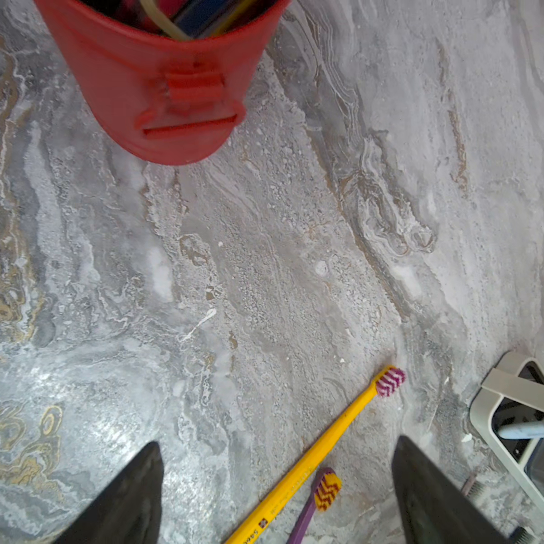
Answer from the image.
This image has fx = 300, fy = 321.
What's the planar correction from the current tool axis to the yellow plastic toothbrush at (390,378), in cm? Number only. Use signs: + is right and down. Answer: (8.7, 8.4)
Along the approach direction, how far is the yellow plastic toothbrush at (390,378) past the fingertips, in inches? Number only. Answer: 4.6
